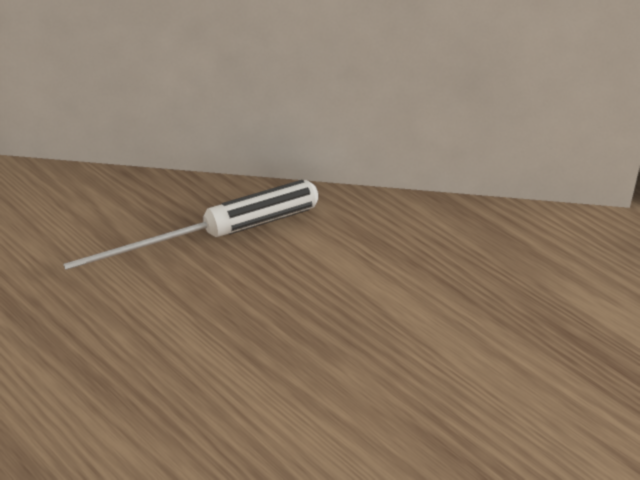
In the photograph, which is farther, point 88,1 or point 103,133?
point 103,133

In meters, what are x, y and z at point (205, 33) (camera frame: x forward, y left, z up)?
(0.510, 0.055, 0.100)

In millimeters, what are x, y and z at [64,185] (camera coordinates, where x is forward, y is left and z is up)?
(554, 134, 29)

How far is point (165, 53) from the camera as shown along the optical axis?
0.520m

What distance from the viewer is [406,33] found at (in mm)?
495

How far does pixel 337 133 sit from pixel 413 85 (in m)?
0.048

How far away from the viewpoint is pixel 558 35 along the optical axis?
1.592 ft

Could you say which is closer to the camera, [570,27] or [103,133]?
[570,27]

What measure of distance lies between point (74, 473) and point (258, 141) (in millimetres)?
206

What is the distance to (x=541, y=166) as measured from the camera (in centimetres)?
53.2

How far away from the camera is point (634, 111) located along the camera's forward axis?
0.505 m

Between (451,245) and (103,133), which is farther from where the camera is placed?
(103,133)

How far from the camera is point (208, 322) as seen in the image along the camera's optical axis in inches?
18.72

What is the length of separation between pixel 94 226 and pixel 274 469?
0.583 feet

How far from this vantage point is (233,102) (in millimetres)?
533

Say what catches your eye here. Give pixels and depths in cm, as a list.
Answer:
- screwdriver [234, 216]: 51.4 cm

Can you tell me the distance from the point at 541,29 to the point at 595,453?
7.58 inches

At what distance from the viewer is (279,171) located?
55.7cm
